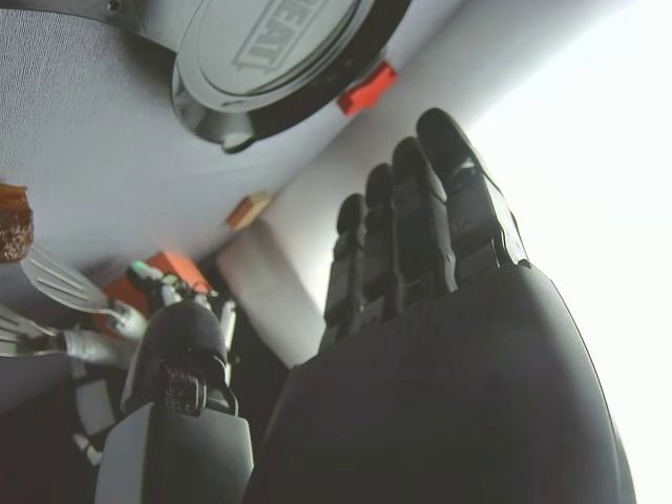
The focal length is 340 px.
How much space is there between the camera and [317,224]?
49.6 centimetres

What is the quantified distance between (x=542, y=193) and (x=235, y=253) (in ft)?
1.43

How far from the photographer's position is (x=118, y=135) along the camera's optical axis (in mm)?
189

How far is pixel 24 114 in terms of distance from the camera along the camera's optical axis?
14.1 centimetres

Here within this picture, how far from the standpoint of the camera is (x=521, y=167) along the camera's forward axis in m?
0.39

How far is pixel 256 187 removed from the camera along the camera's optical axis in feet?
1.34

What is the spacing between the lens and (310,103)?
0.27m

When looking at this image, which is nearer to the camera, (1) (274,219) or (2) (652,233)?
(2) (652,233)

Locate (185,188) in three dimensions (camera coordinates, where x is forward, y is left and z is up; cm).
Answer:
(29.8, 15.0, 6.8)

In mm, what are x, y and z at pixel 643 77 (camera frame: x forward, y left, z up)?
(319, -268, 180)

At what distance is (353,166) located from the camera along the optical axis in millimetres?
446

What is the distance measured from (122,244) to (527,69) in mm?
421

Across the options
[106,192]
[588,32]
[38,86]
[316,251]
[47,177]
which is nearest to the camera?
[38,86]

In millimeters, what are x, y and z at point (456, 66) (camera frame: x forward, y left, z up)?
(358, -100, 209)

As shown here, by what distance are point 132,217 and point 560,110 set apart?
415mm

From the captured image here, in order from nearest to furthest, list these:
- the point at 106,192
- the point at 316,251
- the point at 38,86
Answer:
the point at 38,86 → the point at 106,192 → the point at 316,251

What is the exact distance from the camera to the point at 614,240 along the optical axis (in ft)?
1.29

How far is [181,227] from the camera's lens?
36.9cm

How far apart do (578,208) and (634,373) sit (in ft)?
0.79

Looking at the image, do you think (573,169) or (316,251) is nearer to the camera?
(573,169)

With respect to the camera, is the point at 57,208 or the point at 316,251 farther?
the point at 316,251

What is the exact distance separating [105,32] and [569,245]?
0.45m

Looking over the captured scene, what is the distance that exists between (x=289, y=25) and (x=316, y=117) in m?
0.14
